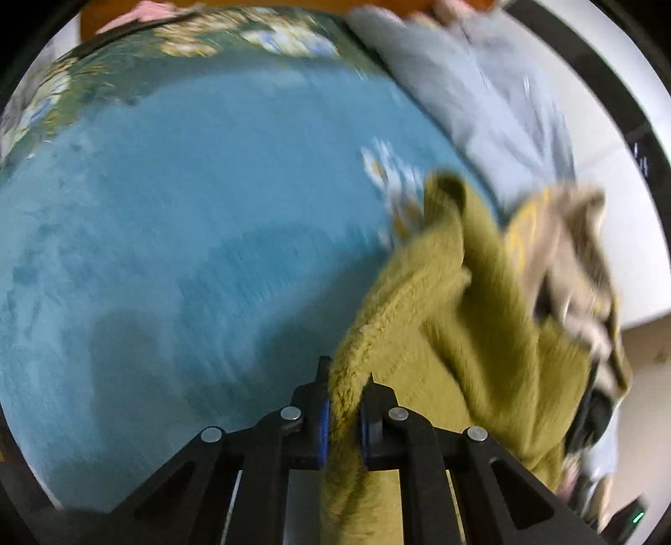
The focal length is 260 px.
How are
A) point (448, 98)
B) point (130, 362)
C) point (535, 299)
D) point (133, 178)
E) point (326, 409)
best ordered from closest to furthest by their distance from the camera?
point (326, 409) → point (130, 362) → point (133, 178) → point (535, 299) → point (448, 98)

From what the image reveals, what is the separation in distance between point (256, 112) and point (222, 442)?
32.6 centimetres

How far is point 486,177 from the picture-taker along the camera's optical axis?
37.2 cm

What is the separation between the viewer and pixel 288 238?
21.3 centimetres

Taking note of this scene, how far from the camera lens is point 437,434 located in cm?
6.8

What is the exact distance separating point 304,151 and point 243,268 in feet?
0.502

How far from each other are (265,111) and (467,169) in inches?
13.31

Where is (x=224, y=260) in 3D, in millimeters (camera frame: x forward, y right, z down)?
(187, -90, -26)

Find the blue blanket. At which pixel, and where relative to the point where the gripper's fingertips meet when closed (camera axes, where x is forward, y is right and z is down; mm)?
(189, 235), offset (50, -121, -83)

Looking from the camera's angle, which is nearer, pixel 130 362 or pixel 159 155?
pixel 130 362

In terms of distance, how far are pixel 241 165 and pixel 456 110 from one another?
16.02 inches

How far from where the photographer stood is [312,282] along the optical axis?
8.25 inches

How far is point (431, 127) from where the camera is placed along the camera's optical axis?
0.375 m

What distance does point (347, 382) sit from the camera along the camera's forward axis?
0.091m

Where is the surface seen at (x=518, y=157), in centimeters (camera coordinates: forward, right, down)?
(38.8, 37.6, -28.7)

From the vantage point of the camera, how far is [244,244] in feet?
0.647

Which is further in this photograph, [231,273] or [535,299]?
[535,299]

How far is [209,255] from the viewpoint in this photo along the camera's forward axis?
0.183 meters
